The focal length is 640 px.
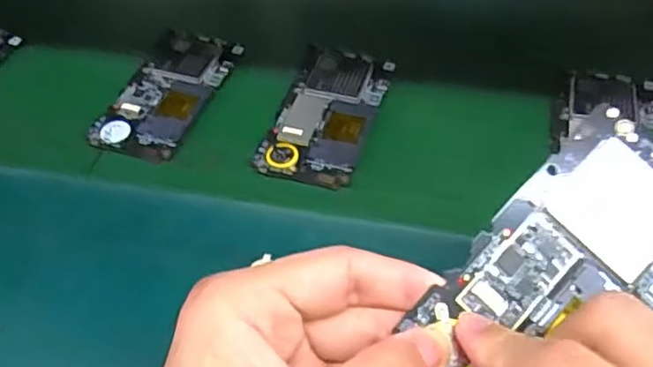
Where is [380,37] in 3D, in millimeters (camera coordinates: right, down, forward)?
(60, -161, 700)

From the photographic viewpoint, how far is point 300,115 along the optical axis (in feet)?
1.377

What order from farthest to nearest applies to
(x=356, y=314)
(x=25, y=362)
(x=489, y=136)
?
1. (x=489, y=136)
2. (x=25, y=362)
3. (x=356, y=314)

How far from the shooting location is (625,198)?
0.237 m

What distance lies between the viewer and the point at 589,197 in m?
0.237

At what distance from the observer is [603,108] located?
246 millimetres

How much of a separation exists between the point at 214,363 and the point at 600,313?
11.6 cm

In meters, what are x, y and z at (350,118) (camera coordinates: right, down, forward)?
(0.016, -0.042, 0.413)

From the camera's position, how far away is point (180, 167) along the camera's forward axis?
0.400 m

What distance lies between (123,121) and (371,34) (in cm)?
35.1

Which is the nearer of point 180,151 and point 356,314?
point 356,314

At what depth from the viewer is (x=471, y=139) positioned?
38.6 cm

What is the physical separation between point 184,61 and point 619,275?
33.1 centimetres

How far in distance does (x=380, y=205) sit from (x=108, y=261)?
0.158 meters

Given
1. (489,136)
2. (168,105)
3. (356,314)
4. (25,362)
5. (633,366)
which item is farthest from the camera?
(168,105)

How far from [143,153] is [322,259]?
0.745ft

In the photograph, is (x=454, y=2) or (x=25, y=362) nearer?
(x=25, y=362)

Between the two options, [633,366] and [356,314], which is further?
[356,314]

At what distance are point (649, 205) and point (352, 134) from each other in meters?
0.202

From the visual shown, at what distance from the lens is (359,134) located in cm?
40.5

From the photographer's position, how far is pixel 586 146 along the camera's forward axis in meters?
0.241

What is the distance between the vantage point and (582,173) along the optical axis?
0.782 ft

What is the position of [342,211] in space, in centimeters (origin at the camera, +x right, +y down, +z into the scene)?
(1.0, 1.7, 37.8)
